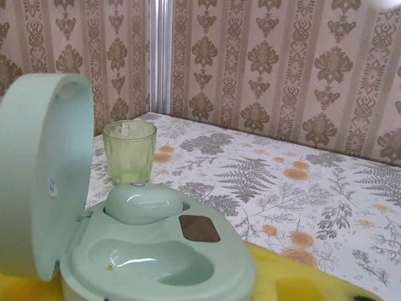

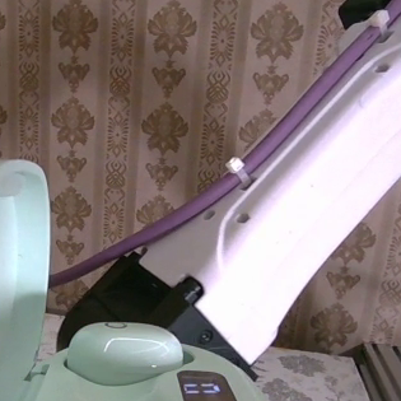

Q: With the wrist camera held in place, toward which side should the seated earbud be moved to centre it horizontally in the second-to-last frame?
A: Right.
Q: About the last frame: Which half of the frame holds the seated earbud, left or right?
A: Left.
